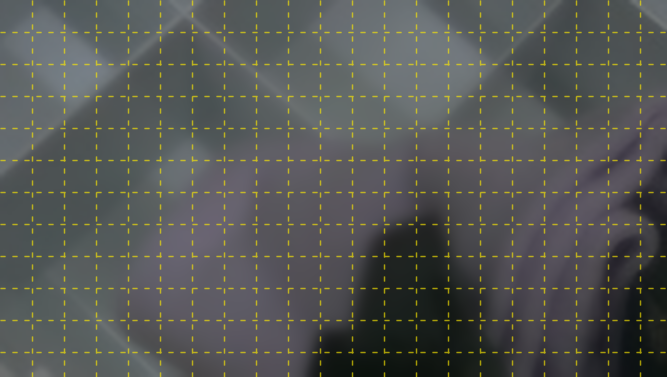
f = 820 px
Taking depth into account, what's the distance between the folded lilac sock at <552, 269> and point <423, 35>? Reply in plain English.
The straight-line distance between the folded lilac sock at <552, 269> and point <423, 35> is 18.4 cm.
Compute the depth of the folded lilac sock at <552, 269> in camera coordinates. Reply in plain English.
The depth at the folded lilac sock at <552, 269> is 8.4 cm.
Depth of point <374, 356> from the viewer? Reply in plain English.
Point <374, 356> sits 7.3 cm from the camera.
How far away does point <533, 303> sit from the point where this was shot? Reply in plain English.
The distance from the camera to point <533, 303> comes out to 8.4 cm.
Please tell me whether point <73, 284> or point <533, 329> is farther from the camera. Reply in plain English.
Of point <73, 284> and point <533, 329>, the camera is farther from point <73, 284>.
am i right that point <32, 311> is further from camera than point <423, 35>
no
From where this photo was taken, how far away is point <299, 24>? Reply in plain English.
In this image, the depth of point <299, 24> is roughly 25.3 cm.
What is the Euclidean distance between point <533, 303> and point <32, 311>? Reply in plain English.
The segment joining point <533, 303> and point <32, 311> has a length of 17.1 cm.
